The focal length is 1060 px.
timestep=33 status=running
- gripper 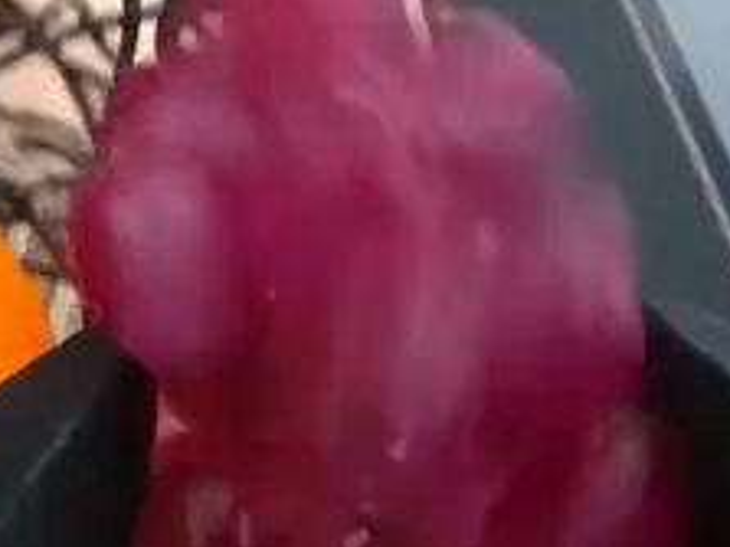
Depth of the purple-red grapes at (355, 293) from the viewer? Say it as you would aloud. nine centimetres
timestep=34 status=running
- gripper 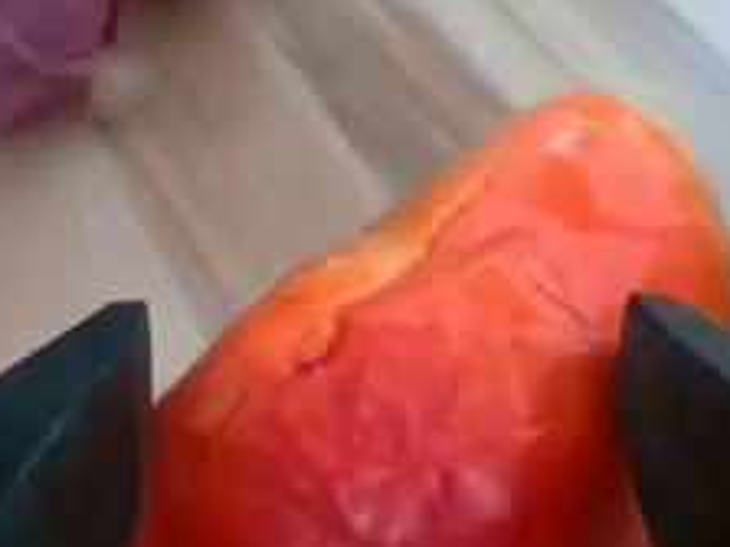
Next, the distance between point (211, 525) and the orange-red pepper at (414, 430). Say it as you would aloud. two centimetres
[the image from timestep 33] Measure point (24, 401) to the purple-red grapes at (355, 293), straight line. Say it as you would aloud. three centimetres
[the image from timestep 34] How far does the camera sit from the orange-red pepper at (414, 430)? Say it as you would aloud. ten centimetres
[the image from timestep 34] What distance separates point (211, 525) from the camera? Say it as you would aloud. ten centimetres
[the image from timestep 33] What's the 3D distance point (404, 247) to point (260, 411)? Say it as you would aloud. two centimetres
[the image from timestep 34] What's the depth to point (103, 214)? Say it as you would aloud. nineteen centimetres
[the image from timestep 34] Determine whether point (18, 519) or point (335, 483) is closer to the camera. point (18, 519)
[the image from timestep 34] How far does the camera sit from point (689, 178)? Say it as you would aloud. fourteen centimetres
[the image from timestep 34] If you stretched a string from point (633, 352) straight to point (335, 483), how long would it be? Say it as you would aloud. three centimetres
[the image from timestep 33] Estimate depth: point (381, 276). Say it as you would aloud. nine centimetres
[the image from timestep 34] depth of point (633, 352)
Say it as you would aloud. ten centimetres
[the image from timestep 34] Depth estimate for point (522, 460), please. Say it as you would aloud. ten centimetres
